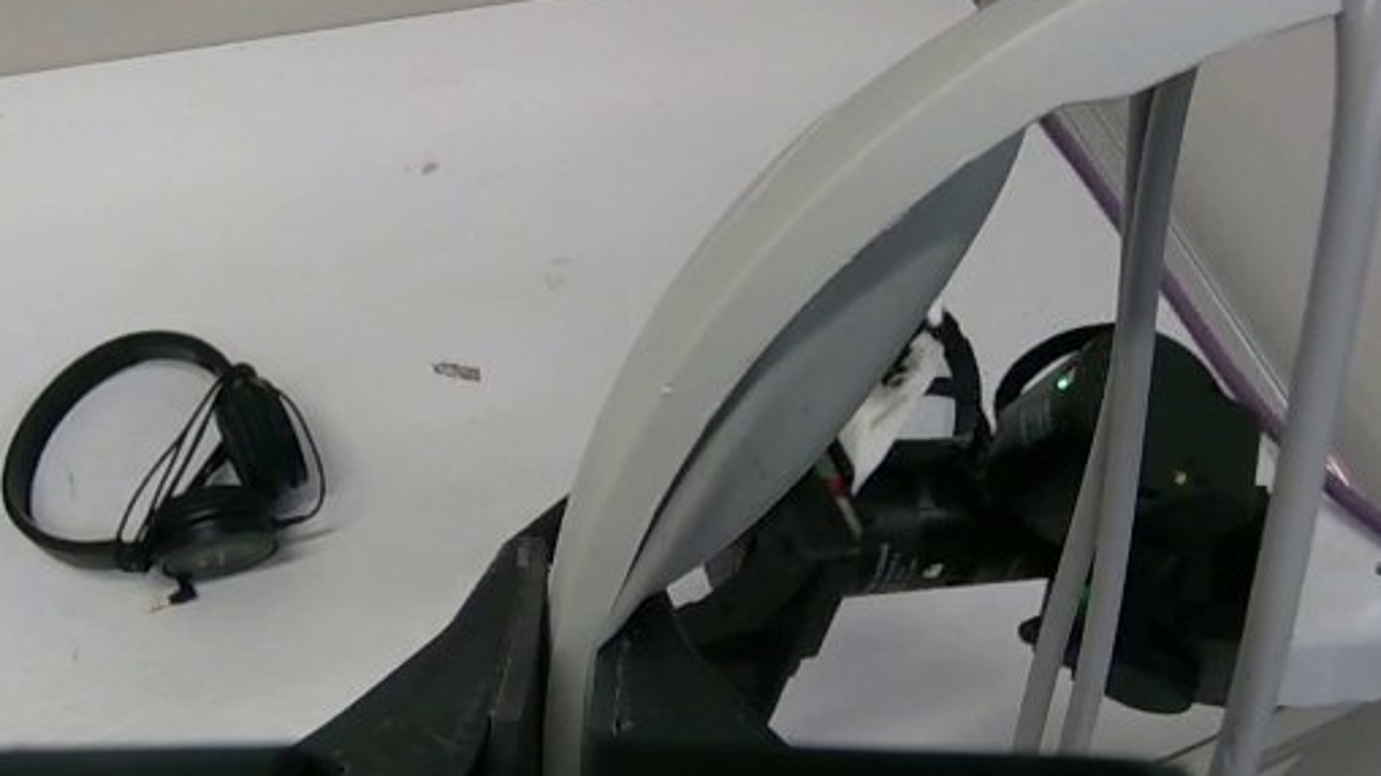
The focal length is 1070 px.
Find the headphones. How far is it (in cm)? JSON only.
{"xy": [202, 530], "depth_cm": 56.5}
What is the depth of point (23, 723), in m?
0.563
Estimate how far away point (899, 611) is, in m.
0.678
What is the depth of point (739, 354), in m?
0.093
